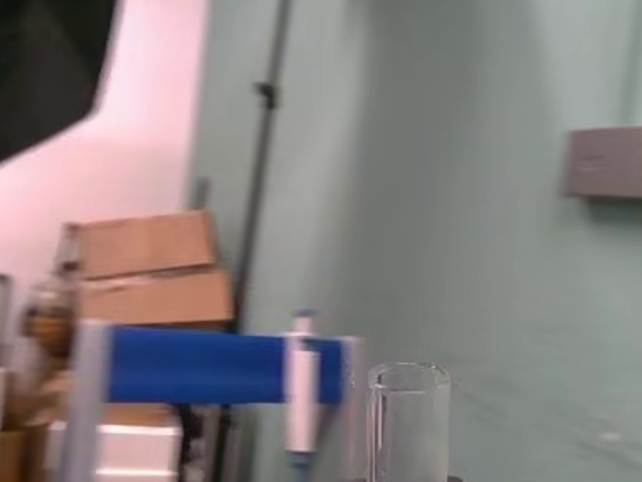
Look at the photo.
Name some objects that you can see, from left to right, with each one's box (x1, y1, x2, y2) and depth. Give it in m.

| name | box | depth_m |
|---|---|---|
| cardboard box | [24, 369, 173, 430] | 1.975 |
| white storage box | [47, 422, 182, 472] | 1.699 |
| cardboard box | [77, 210, 217, 280] | 1.787 |
| cardboard box | [77, 267, 234, 326] | 1.839 |

